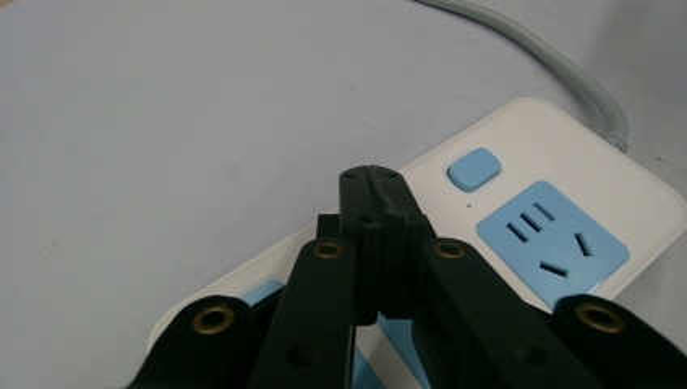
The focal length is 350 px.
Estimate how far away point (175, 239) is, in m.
0.142
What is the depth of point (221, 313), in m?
0.062
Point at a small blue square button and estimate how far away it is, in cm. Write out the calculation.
Pixel: (475, 167)
Edges: (465, 156), (483, 183)
Size in pixels = √((483 − 465)² + (183 − 156)²) = 32 px
Actual size ≈ 1.1 cm
Distance = focal length × actual size / size in pixels = 350 × 1.1 / 32 = 12.0 cm
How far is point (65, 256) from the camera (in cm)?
14.0
